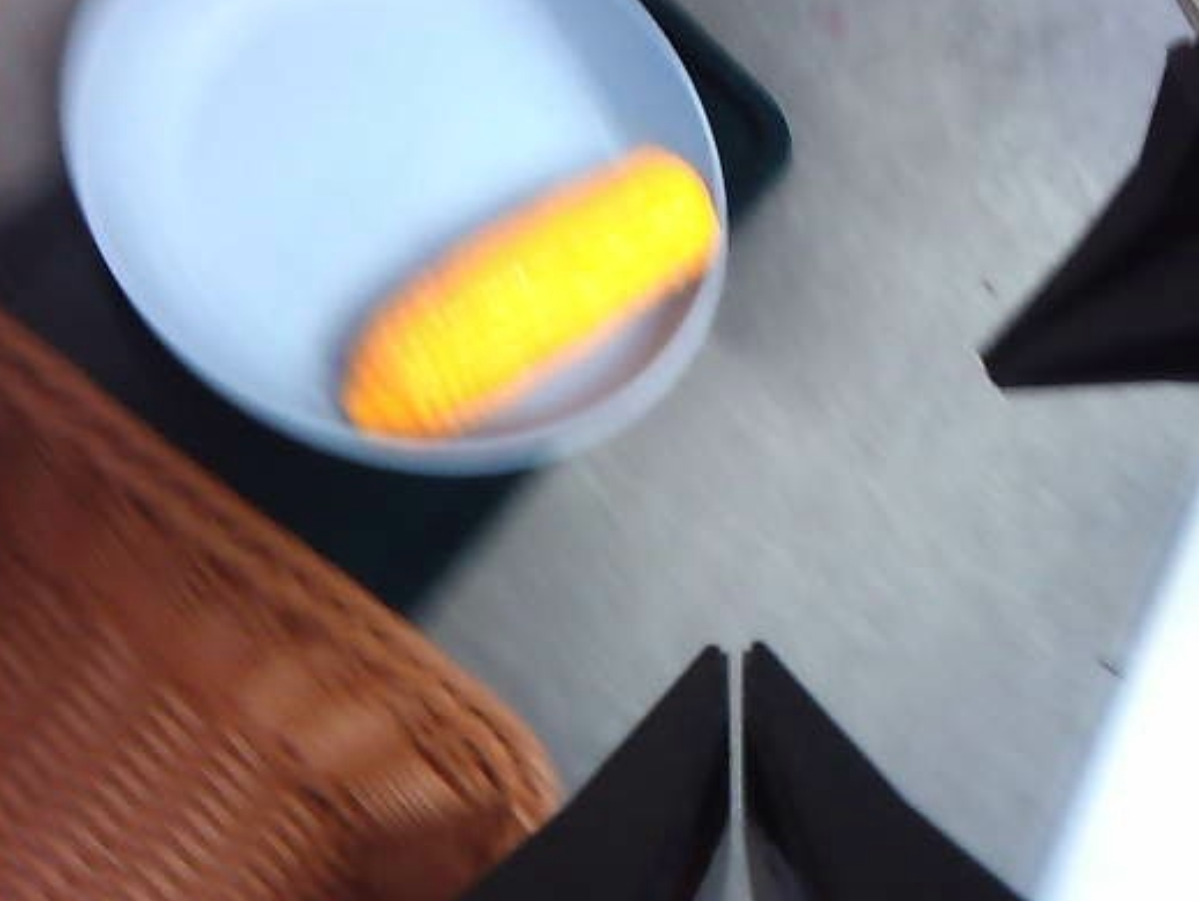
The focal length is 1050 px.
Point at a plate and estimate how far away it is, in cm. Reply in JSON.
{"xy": [260, 72], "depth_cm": 35.7}
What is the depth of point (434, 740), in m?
0.270
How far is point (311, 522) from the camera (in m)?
0.320
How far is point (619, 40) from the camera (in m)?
0.401
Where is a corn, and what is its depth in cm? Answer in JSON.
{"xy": [531, 290], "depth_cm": 33.1}
